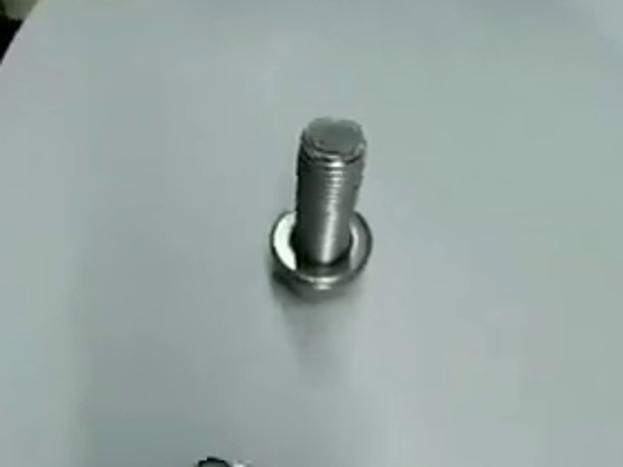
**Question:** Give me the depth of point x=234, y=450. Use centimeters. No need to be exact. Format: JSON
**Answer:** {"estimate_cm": 14}

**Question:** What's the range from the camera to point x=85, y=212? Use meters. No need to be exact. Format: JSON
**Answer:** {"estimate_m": 0.20}

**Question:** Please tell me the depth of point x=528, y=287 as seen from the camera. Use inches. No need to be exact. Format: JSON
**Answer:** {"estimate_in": 7}

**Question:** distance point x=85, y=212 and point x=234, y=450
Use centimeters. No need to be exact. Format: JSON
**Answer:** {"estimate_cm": 13}

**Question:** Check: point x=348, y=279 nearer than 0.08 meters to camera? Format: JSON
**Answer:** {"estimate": false}

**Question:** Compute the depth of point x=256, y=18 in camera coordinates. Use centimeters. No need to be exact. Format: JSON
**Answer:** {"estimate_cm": 31}

